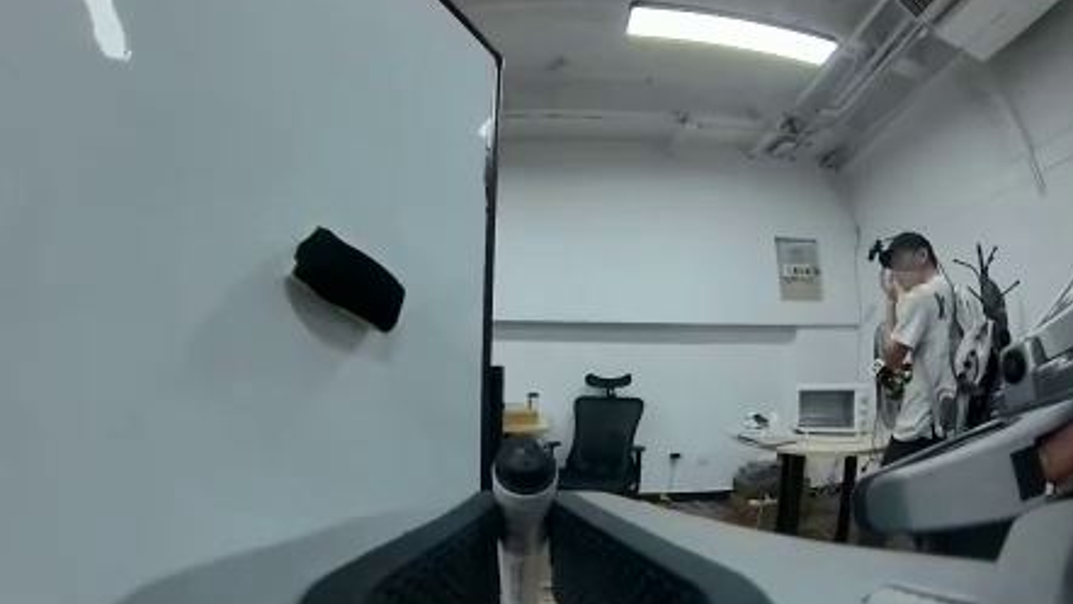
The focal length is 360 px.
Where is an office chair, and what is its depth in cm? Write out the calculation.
Pixel: (603, 430)
Opposite edges: (573, 429), (633, 435)
Span in the image = √((633 - 573)² + (435 - 429)²) = 60 px
Real span ≈ 44.1 cm
Depth = focal length × real span / span in the image = 360 × 44.1 / 60 = 264.6 cm
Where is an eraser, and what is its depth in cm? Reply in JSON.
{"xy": [348, 280], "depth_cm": 31.5}
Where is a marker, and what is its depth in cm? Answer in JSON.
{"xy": [520, 539], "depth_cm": 10.2}
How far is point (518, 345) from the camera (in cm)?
296.2
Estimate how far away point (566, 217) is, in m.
3.027
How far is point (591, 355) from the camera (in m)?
2.896
